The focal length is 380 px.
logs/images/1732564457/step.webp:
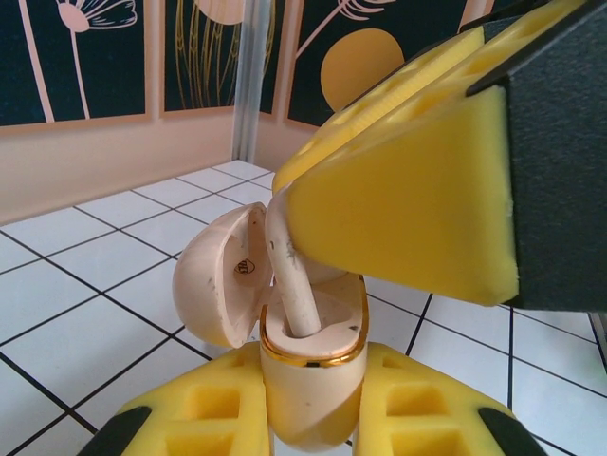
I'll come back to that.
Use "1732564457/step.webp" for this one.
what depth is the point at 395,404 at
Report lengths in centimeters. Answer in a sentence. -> The distance between the camera and the point at 395,404 comes out to 7.0 cm.
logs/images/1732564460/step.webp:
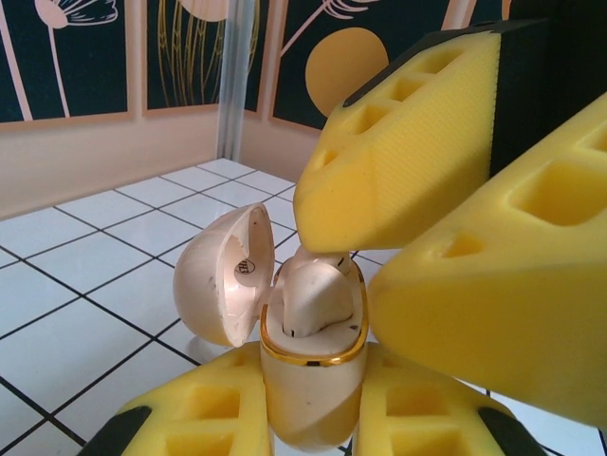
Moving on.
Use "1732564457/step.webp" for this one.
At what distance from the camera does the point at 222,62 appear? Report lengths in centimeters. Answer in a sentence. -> The distance between the camera and the point at 222,62 comes out to 77.9 cm.
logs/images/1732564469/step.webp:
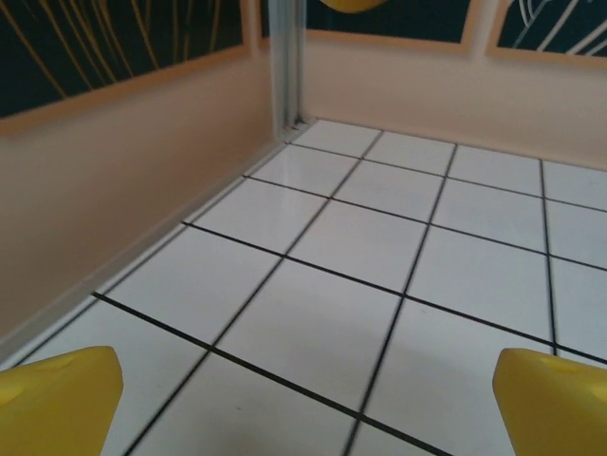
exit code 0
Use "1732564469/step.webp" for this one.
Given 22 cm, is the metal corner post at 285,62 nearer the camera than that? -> no
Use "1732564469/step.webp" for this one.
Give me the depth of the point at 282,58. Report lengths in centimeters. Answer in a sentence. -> The point at 282,58 lies at roughly 55.3 cm from the camera.
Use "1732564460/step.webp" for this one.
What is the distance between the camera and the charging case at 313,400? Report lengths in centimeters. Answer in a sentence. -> The photo places the charging case at 313,400 at a depth of 6.9 cm.
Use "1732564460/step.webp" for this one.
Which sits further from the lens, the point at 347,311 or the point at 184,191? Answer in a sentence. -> Out of the point at 184,191 and the point at 347,311, the one further from the camera is the point at 184,191.
